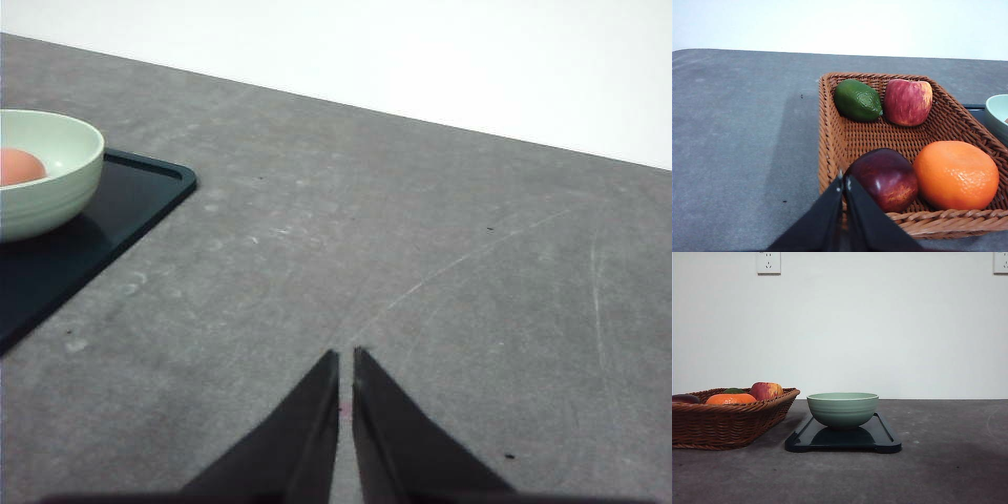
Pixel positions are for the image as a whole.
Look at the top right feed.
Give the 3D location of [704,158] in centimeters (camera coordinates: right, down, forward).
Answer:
(-17.9, 4.2, 30.1)

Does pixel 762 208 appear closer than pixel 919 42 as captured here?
Yes

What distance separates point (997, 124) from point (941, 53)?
494mm

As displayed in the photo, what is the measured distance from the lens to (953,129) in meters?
0.32

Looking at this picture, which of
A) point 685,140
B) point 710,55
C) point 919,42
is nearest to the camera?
point 685,140

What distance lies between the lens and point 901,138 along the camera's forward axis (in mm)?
348

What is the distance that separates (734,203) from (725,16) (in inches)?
22.16

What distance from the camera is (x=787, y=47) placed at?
68.7cm

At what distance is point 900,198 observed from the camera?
200mm

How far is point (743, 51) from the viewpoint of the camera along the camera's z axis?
2.215ft

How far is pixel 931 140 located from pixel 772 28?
20.92 inches

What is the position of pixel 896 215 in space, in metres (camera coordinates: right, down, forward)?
(0.036, 0.064, 0.170)

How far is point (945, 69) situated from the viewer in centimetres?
66.4

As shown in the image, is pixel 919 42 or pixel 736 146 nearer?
pixel 736 146

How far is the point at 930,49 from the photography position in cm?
73.9

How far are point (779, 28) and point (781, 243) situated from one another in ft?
2.23

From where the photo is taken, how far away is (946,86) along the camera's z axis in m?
0.56
